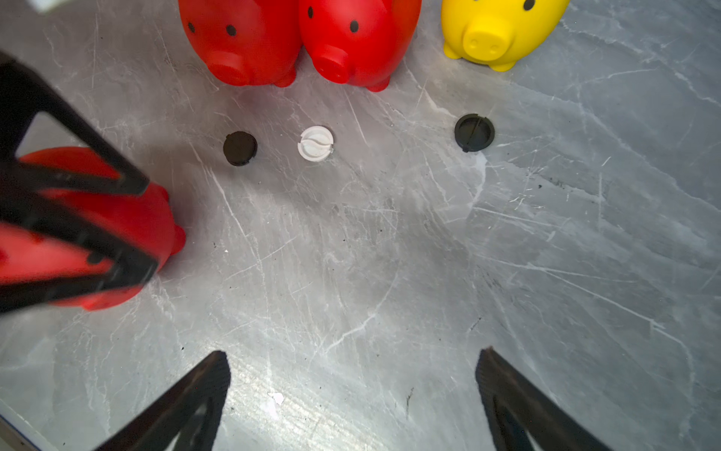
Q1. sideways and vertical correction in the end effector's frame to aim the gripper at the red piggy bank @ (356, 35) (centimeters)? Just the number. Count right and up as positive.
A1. 0.1, 11.9

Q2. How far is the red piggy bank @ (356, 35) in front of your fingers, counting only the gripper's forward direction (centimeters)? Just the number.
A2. 16.7

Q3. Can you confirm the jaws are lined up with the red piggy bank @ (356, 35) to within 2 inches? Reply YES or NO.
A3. NO

